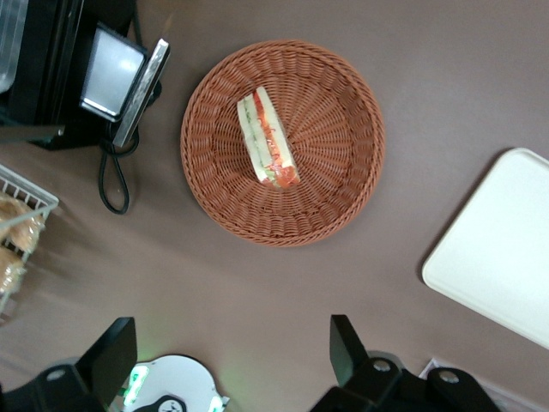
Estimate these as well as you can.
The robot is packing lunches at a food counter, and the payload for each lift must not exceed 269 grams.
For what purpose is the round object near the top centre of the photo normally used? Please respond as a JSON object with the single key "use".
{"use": "holding or serving food and other small items"}
dist the spot at pixel 243,382 to the basket at pixel 283,142?
0.492 m or so.
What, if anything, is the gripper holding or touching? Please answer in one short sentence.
The gripper does not appear to be holding or touching anything.
0.4 m — is the spot at pixel 243,382 closer than that to the camera?
no
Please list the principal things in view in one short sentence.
The view contains a sandwich in a round wicker basket, a white rounded board-like object, a white wire basket with wrapped items, a black appliance with a cable, and parts of the gripper.
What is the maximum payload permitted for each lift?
269 grams
